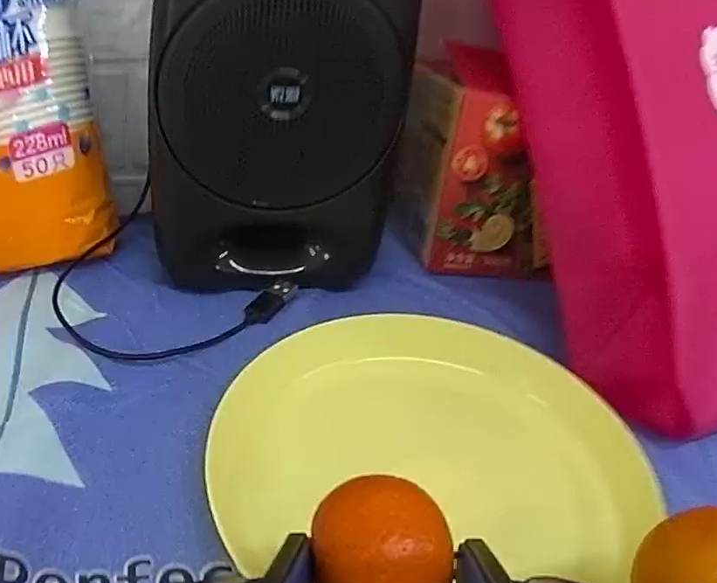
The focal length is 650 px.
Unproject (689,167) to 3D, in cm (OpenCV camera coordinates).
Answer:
(15.4, -6.3, 27.7)

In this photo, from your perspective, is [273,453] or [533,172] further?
[533,172]

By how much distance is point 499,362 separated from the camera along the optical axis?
306mm

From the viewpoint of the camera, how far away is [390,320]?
0.307 metres

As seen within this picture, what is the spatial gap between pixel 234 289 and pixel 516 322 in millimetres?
155

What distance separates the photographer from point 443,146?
0.357 metres

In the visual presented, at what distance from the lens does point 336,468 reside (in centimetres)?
25.2

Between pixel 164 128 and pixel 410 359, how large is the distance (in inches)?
6.35

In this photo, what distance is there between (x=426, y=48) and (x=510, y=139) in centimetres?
9.9

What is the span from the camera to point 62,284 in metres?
0.327

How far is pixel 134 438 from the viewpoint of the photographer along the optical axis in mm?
249

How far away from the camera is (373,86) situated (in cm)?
30.4

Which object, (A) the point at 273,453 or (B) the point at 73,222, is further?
(B) the point at 73,222

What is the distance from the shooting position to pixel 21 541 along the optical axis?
19.7 centimetres

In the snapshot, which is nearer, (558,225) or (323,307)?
(558,225)

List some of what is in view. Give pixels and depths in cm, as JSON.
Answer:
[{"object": "black speaker", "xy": [286, 72], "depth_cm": 29.1}, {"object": "pink bag", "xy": [694, 107], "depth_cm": 28.7}, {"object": "yellow plate", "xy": [450, 421], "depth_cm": 28.5}]

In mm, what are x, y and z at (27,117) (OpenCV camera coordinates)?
(-171, -96, 302)

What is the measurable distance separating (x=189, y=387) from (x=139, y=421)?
0.099ft
